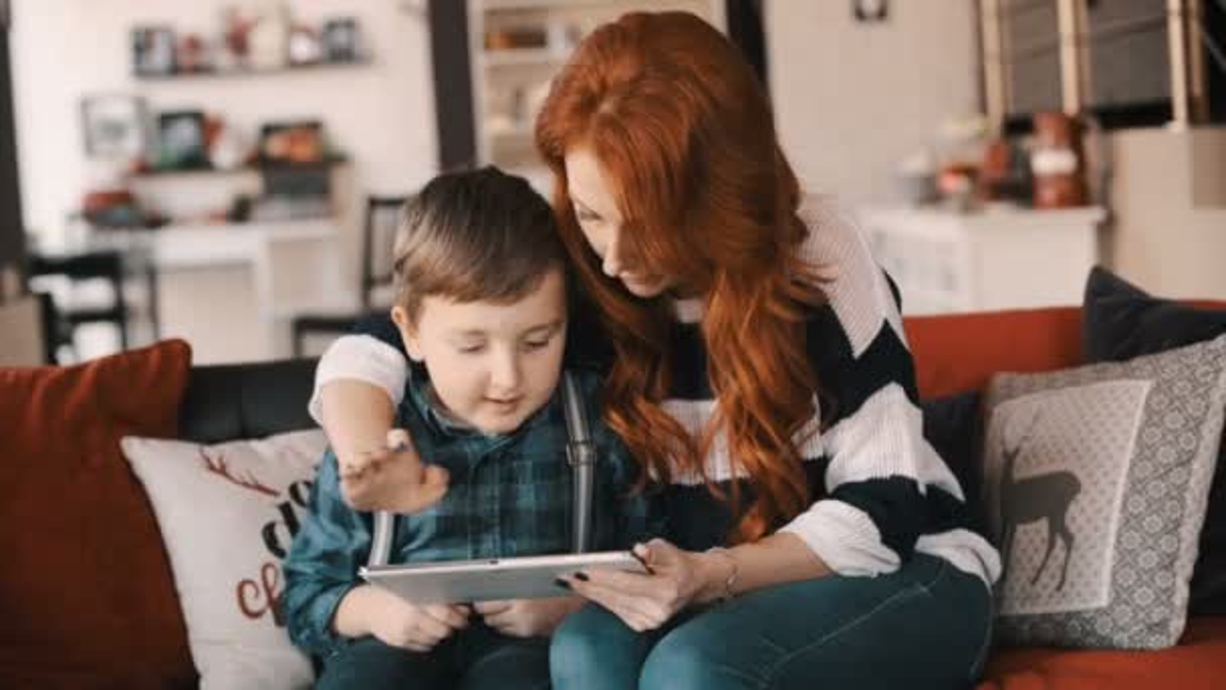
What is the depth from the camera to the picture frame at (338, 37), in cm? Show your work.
Opposite edges: (341, 17), (341, 63)
True span across the line of sight ≈ 23.5 cm
Apparent span = 63 - 17 = 46 px
Focal length ≈ 1760 px
Distance = focal length · true span / apparent span = 1760 · 23.5 / 46 = 899.1 cm
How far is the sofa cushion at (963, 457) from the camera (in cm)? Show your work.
Opposite edges: (975, 389), (987, 539)
True span across the line of sight ≈ 19.6 cm
Apparent span = √((987 - 975)² + (539 - 389)²) = 150 px
Distance = focal length · true span / apparent span = 1760 · 19.6 / 150 = 230.0 cm
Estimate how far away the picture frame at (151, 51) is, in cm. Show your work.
Opposite edges: (153, 24), (153, 77)
True span across the line of sight ≈ 26.6 cm
Apparent span = 77 - 24 = 53 px
Distance = focal length · true span / apparent span = 1760 · 26.6 / 53 = 883.3 cm
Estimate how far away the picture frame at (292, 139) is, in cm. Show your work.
Opposite edges: (258, 146), (325, 141)
True span across the line of sight ≈ 34.1 cm
Apparent span = √((325 - 258)² + (146 - 141)²) = 67 px
Distance = focal length · true span / apparent span = 1760 · 34.1 / 67 = 895.8 cm
